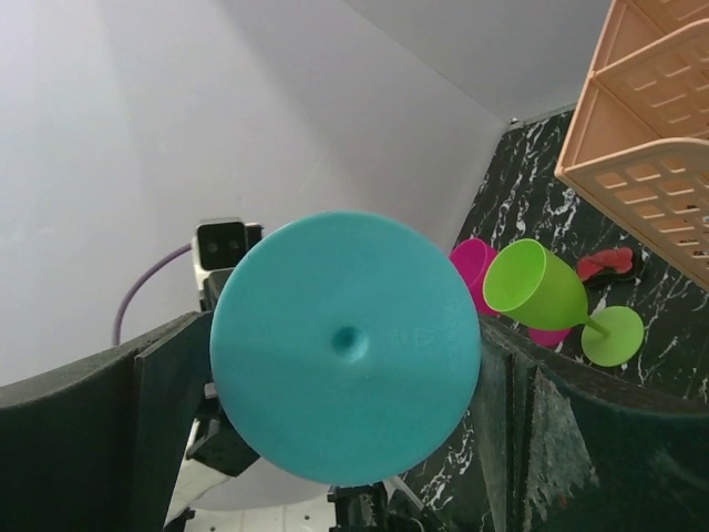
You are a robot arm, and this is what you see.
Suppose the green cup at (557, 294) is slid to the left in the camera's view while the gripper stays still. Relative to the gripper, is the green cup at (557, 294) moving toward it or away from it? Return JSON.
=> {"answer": "toward it"}
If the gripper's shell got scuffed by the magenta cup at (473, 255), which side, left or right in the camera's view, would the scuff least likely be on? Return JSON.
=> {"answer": "left"}
